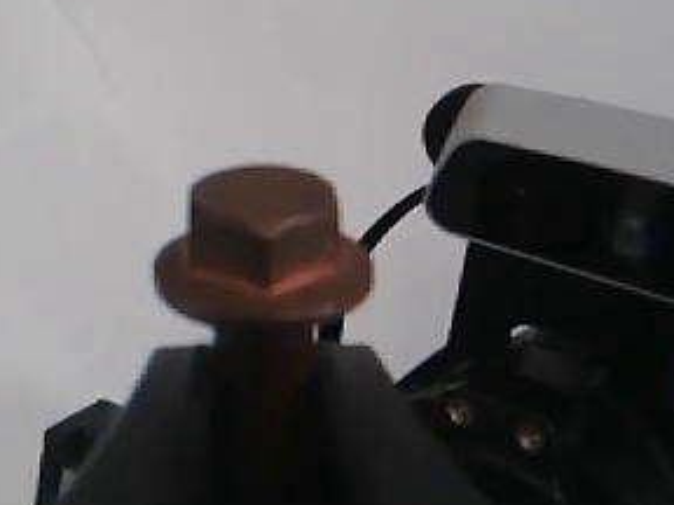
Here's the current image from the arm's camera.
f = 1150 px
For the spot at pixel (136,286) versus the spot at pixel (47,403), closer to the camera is the spot at pixel (47,403).
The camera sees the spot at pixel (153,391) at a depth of 104 millimeters.
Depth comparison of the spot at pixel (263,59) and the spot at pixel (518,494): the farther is the spot at pixel (263,59).
